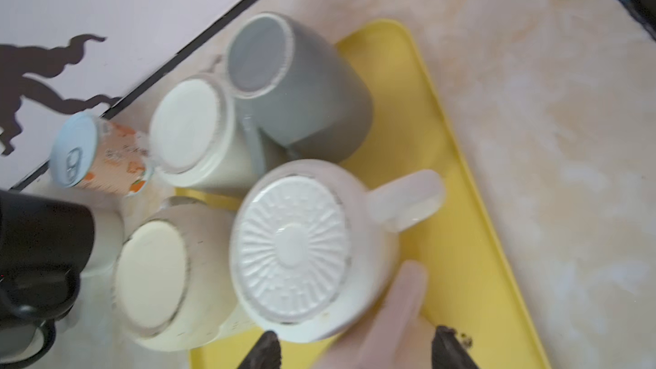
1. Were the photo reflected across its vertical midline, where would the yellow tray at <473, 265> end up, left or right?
left
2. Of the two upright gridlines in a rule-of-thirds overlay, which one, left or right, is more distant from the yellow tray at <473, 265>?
left
